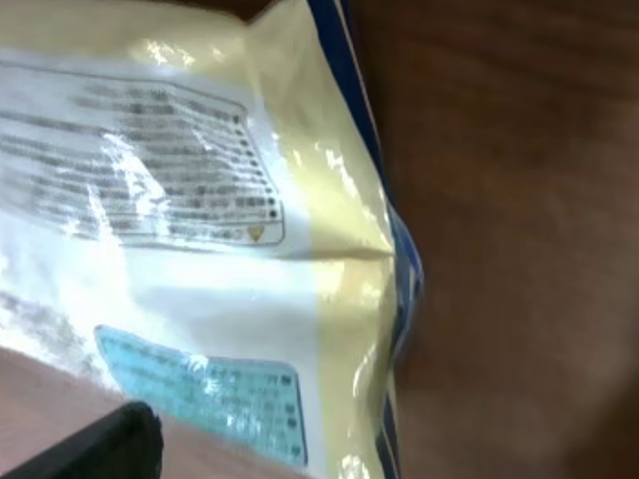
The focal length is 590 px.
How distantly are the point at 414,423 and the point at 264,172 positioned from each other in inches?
3.72

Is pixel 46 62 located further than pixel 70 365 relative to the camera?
No

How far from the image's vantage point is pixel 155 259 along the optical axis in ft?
0.49

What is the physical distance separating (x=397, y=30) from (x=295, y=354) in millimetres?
77

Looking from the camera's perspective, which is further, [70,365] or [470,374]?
[70,365]

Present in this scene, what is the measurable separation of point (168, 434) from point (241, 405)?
100mm

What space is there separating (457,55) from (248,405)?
9.9cm

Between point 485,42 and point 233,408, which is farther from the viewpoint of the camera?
point 233,408

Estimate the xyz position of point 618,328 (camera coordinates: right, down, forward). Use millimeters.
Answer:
(70, 21, 131)

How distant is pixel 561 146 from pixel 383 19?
4.9 cm

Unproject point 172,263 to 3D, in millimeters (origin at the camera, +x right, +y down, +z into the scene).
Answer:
(-34, 6, 148)

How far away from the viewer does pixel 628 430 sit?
0.461ft

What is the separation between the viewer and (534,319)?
5.56 inches

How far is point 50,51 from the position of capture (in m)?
0.14

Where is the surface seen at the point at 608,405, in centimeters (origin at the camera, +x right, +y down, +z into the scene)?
(7.3, 4.2, 14.0)

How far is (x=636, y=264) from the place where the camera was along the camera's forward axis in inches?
4.85

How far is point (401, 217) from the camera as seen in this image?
148mm

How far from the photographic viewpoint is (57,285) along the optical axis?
174 mm

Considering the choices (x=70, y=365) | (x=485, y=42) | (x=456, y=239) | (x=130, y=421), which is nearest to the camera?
(x=130, y=421)

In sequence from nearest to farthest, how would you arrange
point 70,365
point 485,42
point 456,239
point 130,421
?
point 130,421 < point 485,42 < point 456,239 < point 70,365

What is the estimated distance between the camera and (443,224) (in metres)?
0.14

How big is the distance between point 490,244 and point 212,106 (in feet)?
0.23

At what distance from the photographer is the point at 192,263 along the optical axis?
14.5 cm
